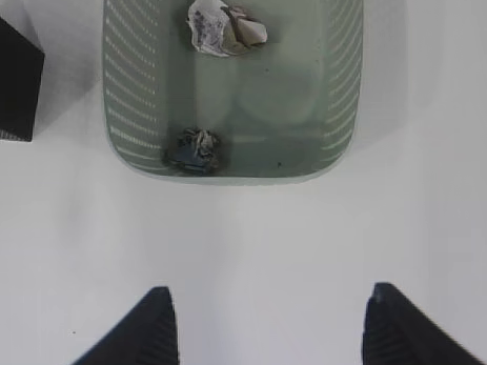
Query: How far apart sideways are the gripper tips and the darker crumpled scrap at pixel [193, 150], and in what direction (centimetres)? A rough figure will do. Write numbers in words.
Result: Left: five centimetres
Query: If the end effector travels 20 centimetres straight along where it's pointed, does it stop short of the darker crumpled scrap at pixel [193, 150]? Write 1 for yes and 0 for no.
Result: 1
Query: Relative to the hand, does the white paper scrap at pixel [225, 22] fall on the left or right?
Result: Left
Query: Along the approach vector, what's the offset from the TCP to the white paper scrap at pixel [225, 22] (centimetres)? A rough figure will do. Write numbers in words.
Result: Twenty-nine centimetres
